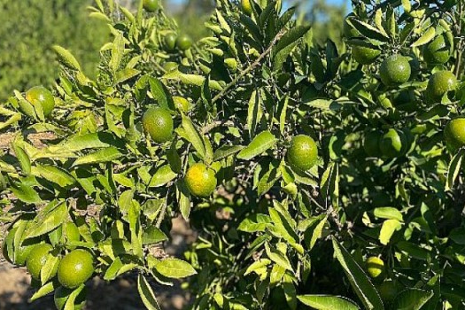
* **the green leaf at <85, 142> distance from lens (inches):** 51.2
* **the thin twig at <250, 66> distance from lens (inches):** 52.0
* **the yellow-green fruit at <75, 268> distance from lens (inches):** 49.4
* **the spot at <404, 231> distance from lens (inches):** 59.6
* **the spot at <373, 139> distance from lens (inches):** 62.4
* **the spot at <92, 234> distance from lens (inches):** 52.2
